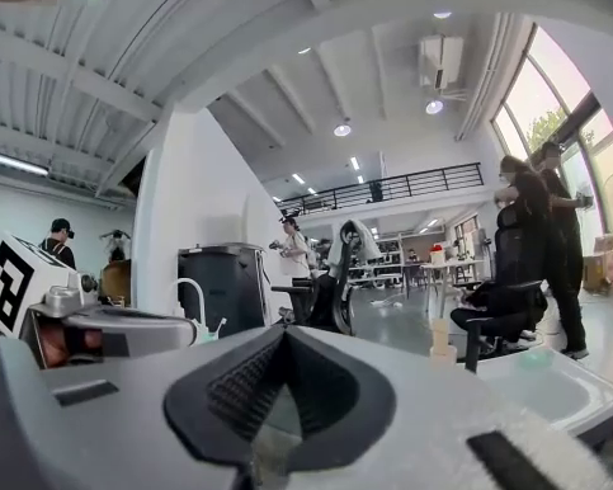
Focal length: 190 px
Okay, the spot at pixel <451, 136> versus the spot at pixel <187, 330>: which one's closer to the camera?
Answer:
spot at pixel <187, 330>
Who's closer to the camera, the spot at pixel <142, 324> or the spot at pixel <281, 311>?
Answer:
spot at pixel <142, 324>
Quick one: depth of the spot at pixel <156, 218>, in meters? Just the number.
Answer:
1.11
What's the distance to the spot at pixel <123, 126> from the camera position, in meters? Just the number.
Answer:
1.44
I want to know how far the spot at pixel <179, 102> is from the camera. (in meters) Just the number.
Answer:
1.21
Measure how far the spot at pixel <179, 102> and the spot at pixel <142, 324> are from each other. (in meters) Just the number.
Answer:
1.99
